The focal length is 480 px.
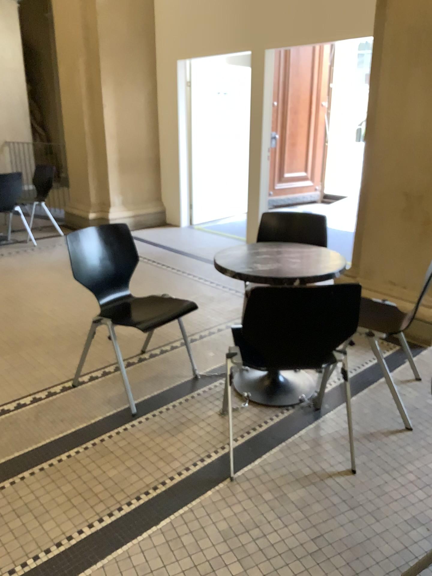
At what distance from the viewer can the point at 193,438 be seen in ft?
7.17

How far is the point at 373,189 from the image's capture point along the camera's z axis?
324 cm

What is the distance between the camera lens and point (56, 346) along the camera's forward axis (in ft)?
10.0

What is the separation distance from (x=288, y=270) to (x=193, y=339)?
111cm

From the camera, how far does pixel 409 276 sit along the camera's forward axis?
10.4 ft

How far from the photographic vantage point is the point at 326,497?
6.02 feet

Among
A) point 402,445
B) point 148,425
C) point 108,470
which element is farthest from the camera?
point 148,425

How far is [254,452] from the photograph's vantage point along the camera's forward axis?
210cm

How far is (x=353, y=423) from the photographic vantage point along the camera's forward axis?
2.28 m

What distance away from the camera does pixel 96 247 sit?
100 inches

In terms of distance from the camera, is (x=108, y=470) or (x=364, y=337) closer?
(x=108, y=470)

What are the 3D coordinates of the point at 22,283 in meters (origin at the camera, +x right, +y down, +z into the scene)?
(-1.68, -0.02, 4.18)

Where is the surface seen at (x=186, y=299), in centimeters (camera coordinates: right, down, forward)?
(-24, 10, 380)

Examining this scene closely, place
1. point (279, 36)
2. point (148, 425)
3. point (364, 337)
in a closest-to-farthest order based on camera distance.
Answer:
point (148, 425) < point (364, 337) < point (279, 36)

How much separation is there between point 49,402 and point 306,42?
12.7 ft

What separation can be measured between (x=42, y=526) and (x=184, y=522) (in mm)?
500

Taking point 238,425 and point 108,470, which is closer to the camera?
point 108,470

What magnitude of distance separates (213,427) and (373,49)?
8.54 feet

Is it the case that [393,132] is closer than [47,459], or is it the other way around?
[47,459]

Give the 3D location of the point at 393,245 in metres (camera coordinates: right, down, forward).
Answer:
(1.17, -0.27, 3.19)

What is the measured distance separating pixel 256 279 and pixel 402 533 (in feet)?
3.47

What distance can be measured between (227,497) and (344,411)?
774 millimetres

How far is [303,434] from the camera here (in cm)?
221
